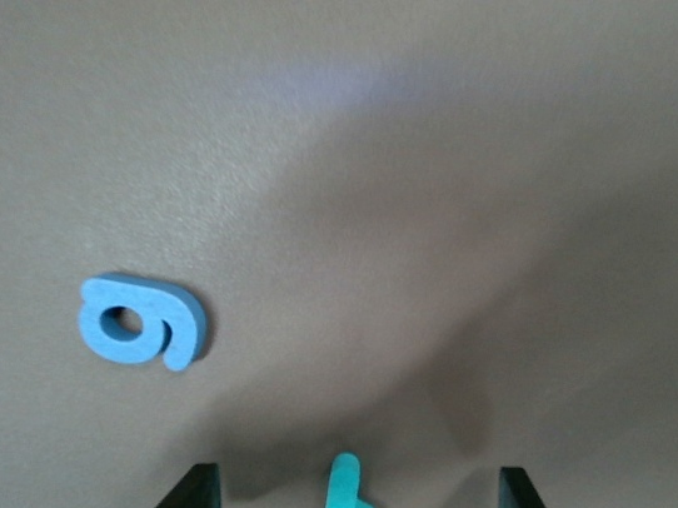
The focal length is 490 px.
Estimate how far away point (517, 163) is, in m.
0.138
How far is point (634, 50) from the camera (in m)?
0.132
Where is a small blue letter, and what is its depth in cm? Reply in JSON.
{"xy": [172, 313], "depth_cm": 13.5}
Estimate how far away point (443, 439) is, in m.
0.156
